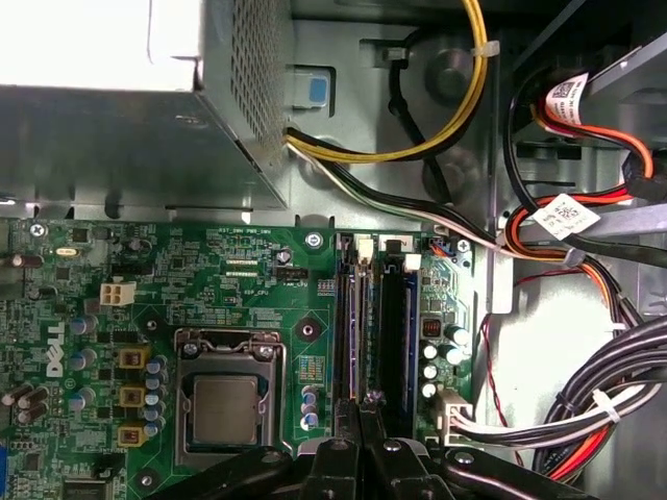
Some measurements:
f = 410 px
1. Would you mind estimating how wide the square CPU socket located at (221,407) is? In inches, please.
1.2in
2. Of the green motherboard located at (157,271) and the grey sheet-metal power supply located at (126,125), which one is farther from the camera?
the green motherboard
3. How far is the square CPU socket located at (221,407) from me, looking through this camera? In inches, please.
7.6in
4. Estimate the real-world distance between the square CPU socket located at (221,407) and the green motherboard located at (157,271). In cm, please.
7.2cm
